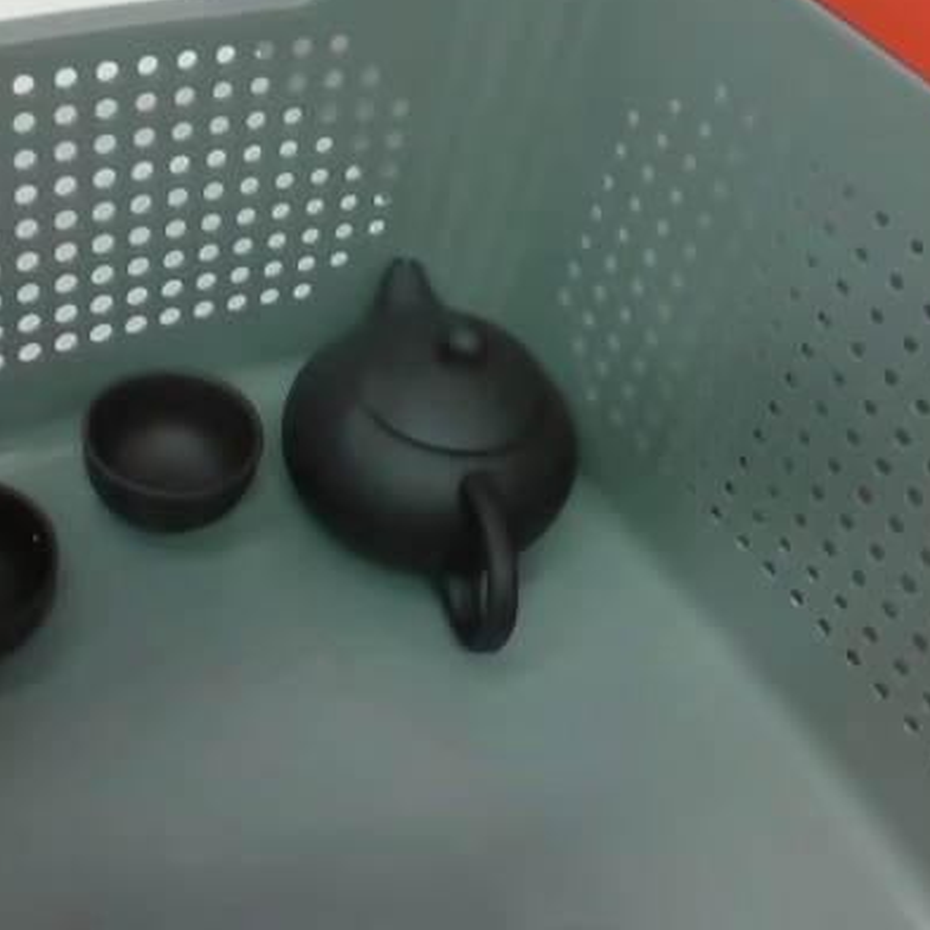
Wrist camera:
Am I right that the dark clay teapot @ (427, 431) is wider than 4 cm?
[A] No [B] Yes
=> B
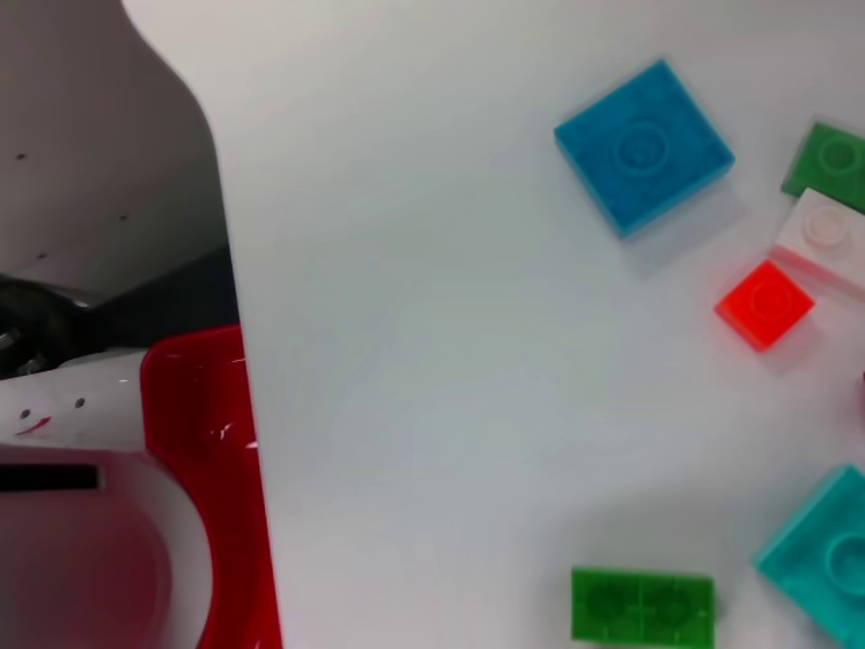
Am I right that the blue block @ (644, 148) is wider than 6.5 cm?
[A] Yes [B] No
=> B
